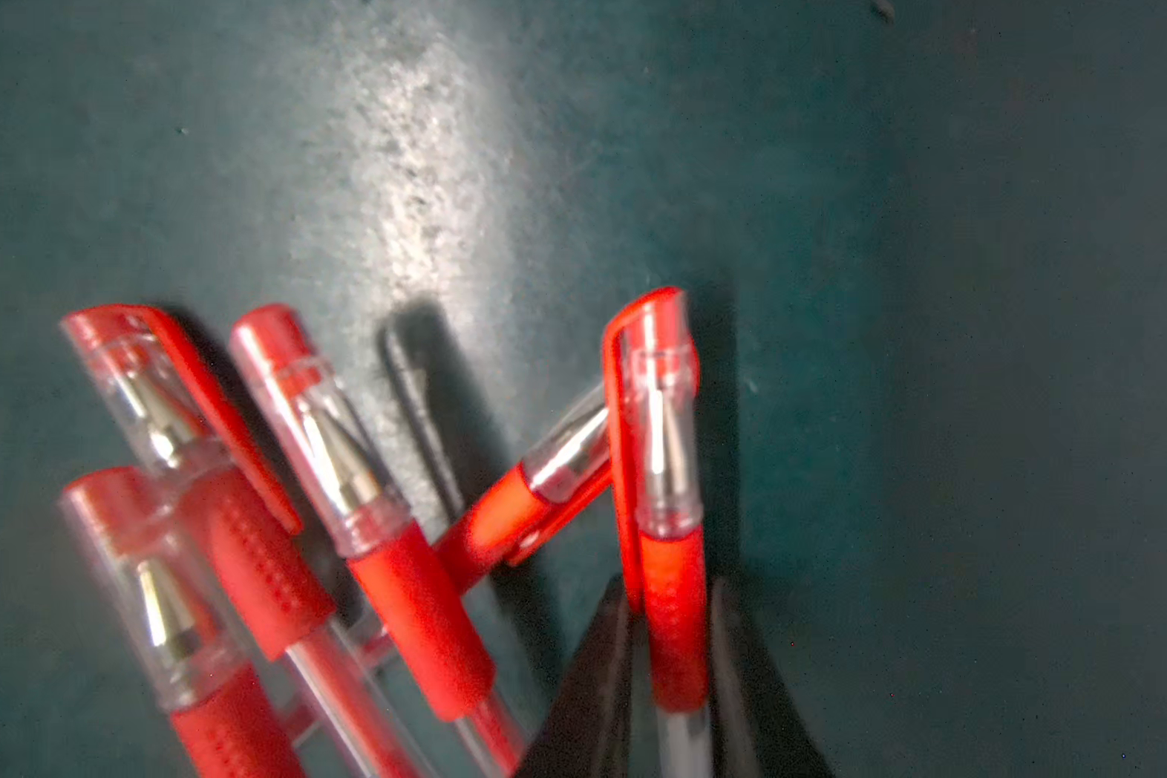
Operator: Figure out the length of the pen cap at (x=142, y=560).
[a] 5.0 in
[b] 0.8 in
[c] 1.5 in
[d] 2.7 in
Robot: c
